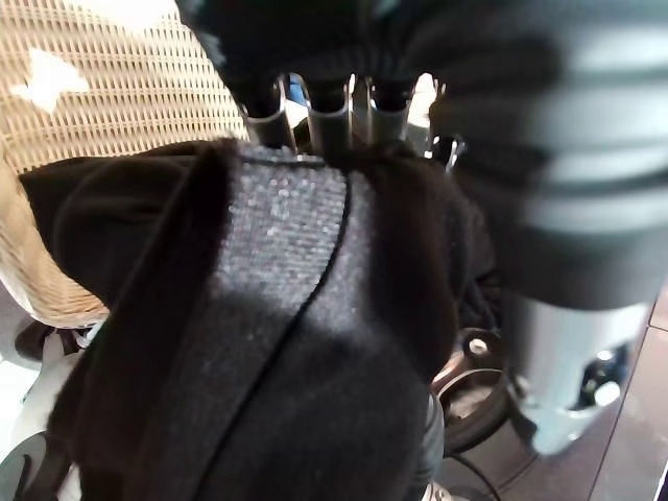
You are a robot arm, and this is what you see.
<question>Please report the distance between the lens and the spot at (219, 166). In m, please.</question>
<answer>The spot at (219, 166) sits about 0.070 meters away.</answer>
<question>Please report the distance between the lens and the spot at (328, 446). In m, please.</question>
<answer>The spot at (328, 446) sits about 0.072 meters away.</answer>
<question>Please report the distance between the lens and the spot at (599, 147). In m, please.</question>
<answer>The spot at (599, 147) sits about 0.046 meters away.</answer>
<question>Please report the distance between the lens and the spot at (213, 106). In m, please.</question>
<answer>The spot at (213, 106) sits about 0.353 meters away.</answer>
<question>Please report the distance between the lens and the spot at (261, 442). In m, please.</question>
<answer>The spot at (261, 442) sits about 0.066 meters away.</answer>
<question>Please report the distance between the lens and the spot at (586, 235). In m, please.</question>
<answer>The spot at (586, 235) sits about 0.053 meters away.</answer>
